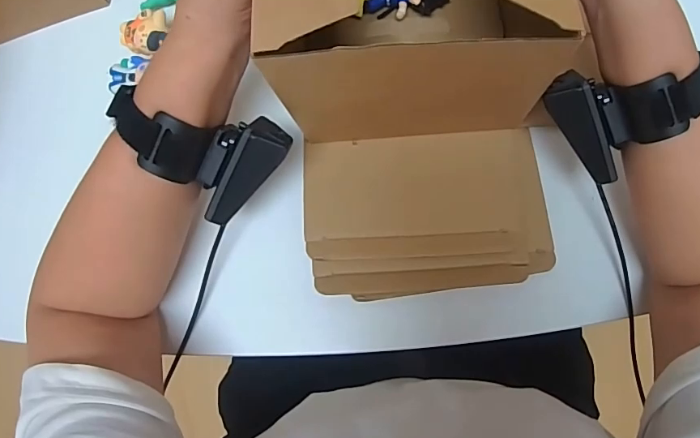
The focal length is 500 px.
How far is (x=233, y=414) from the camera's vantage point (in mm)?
544

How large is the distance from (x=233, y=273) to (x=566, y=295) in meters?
0.24

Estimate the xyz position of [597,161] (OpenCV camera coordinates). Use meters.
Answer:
(0.152, -0.033, 0.279)

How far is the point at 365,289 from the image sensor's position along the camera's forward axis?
13.39 inches

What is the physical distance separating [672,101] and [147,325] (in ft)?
1.19

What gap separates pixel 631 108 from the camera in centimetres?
24.4

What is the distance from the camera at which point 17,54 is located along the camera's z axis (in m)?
0.42

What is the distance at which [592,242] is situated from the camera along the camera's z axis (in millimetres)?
335

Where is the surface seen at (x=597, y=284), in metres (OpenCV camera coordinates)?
(0.179, 0.051, 0.331)

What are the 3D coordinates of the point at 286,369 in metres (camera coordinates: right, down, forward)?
(-0.078, 0.183, 0.582)

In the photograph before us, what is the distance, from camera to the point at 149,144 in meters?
0.26

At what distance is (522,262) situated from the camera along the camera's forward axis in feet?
1.09

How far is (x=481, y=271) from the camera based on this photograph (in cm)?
33.3

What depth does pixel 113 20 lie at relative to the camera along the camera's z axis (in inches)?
15.91

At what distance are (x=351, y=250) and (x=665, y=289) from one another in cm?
22.2

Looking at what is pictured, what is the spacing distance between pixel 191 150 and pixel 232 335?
144 millimetres
